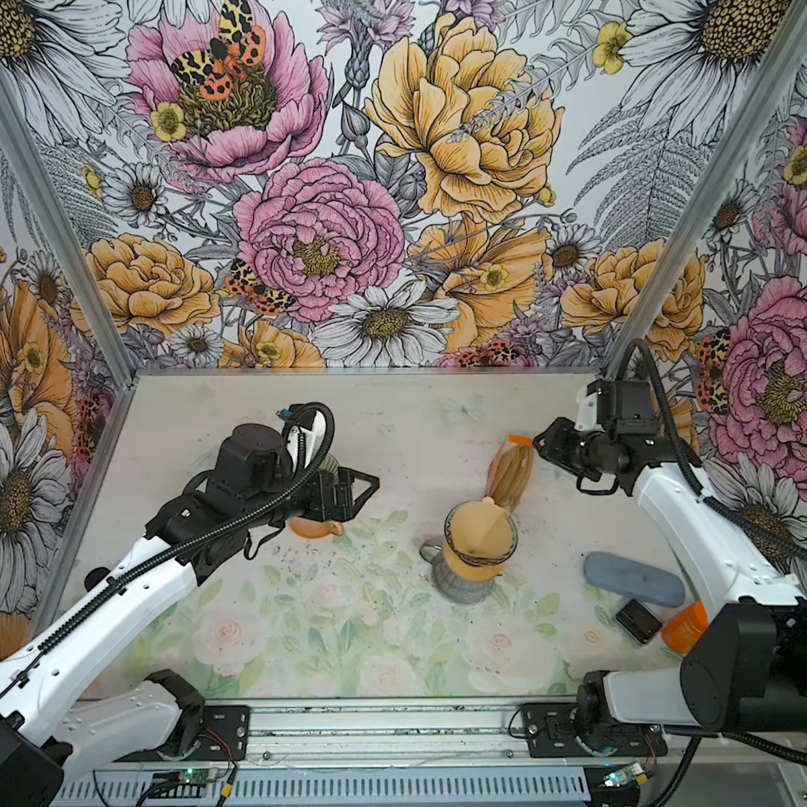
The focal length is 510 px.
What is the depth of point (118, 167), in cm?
91.8
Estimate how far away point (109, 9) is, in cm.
74.8
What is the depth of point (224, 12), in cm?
75.8
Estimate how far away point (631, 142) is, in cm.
89.1
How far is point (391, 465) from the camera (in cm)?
107.9
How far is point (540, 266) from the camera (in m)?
1.078
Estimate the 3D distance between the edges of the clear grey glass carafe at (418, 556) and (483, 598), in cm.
12.7
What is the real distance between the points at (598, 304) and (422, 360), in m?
0.414
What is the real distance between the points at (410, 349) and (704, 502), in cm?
79.5
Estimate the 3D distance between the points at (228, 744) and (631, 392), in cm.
73.8
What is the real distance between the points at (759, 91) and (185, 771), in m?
1.346
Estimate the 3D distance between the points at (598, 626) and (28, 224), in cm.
121.6
